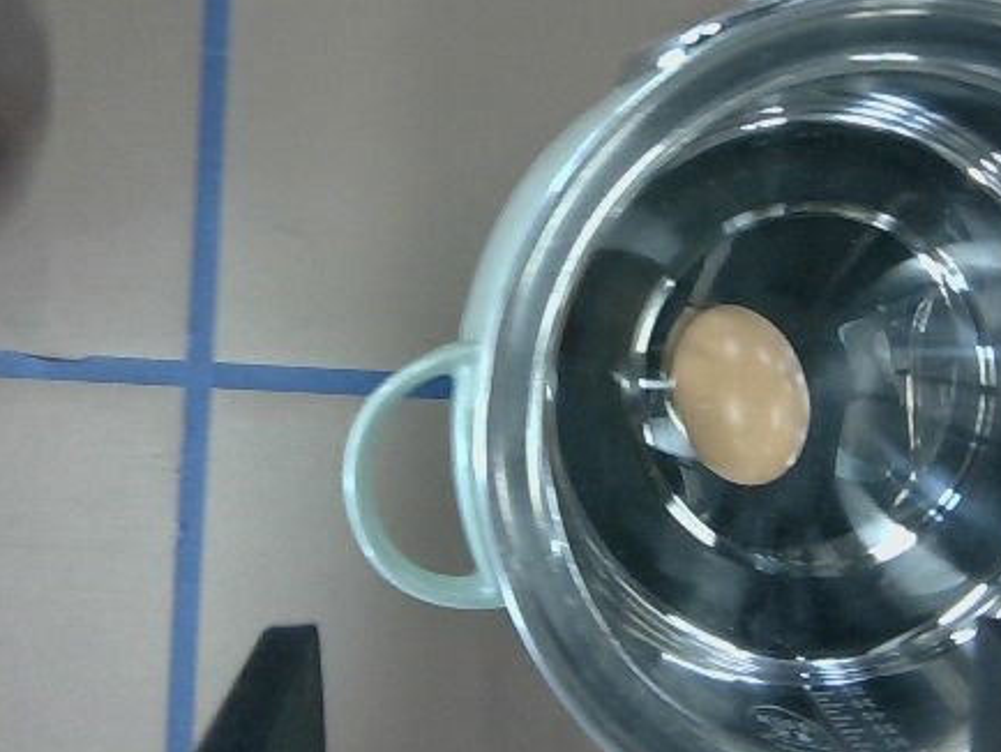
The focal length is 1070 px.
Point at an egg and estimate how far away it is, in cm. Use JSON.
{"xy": [739, 393], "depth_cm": 33.5}
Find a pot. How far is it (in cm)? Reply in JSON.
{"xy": [533, 501], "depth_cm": 27.7}
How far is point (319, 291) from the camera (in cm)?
39.3
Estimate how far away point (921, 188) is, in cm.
35.7
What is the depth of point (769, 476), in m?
0.339
